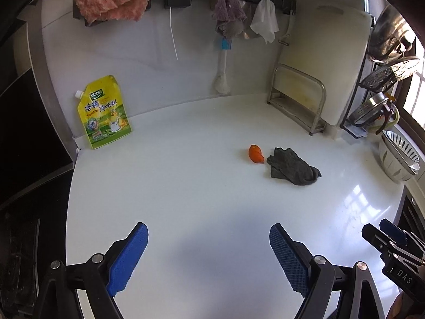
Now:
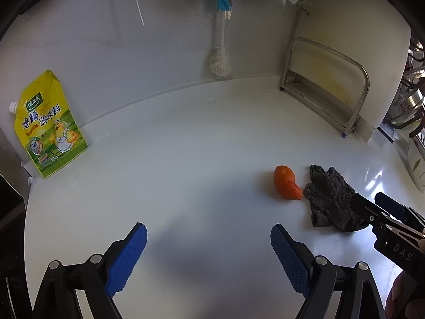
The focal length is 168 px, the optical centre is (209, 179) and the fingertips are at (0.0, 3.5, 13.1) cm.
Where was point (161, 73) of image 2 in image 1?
[184, 89]
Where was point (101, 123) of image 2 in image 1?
[142, 117]
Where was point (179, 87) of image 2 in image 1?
[194, 99]
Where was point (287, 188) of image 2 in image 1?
[255, 156]
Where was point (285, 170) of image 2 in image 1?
[254, 146]
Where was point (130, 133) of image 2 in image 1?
[162, 126]
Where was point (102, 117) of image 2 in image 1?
[143, 113]
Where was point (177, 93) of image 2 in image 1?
[193, 103]
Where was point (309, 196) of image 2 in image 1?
[269, 162]
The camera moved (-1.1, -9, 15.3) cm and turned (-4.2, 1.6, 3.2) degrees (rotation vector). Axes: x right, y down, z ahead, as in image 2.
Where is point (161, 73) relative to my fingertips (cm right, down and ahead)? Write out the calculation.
Match in image 1: (184, 89)
Lens distortion: too large to triangulate
Depth by eye ≈ 24.9 cm
Right of the camera ≈ -8.5 cm
Down from the camera ≈ -19.0 cm
From the fingertips = (right, down, depth) - fingertips = (-8.5, -19.0, 24.9) - (0.0, 3.5, 13.1) = (-8.5, -22.5, 11.8) cm
If I closed now, would that point be between the fingertips? no
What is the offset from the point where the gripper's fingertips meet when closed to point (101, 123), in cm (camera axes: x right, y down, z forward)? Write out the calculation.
Match in image 1: (142, 117)
Lens distortion: too large to triangulate
Depth by eye ≈ 24.9 cm
Right of the camera ≈ -19.9 cm
Down from the camera ≈ -10.4 cm
From the fingertips = (right, down, depth) - fingertips = (-19.9, -10.4, 24.9) - (0.0, 3.5, 13.1) = (-19.9, -13.9, 11.8) cm
If I closed now, would that point be between the fingertips? no
